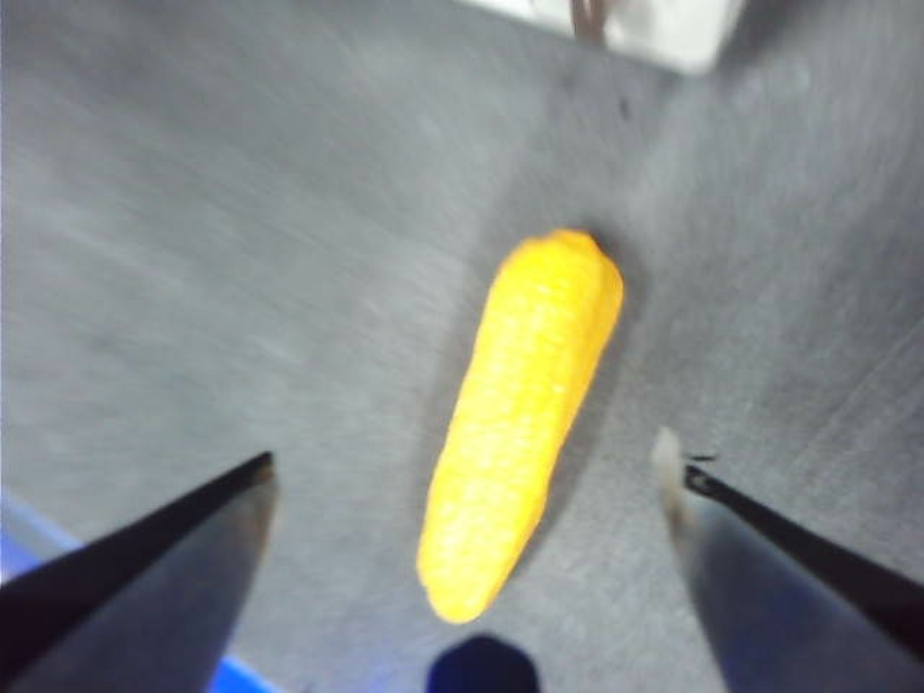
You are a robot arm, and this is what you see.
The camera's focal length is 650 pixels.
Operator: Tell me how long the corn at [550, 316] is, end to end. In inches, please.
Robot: around 5.2 inches
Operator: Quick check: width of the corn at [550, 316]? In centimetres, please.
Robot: around 3.7 centimetres
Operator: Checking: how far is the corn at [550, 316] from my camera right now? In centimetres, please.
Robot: around 20.2 centimetres
